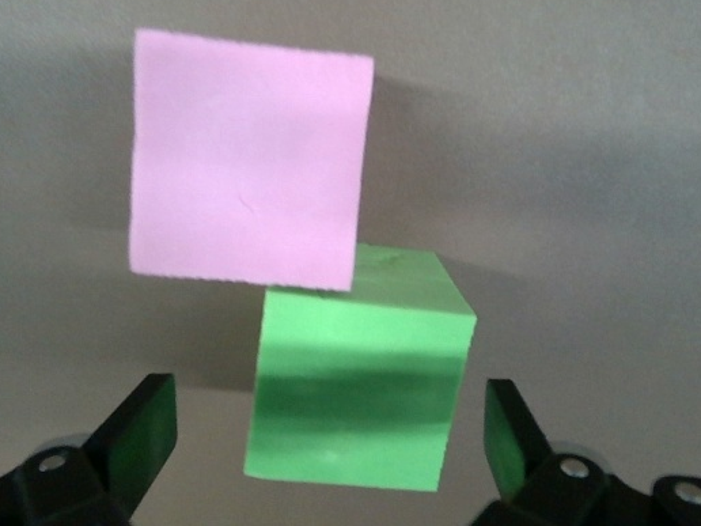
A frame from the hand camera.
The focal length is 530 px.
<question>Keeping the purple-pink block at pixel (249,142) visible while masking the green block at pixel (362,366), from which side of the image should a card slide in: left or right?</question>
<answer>Right.</answer>
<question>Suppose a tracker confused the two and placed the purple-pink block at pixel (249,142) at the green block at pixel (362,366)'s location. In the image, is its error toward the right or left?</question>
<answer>Right.</answer>
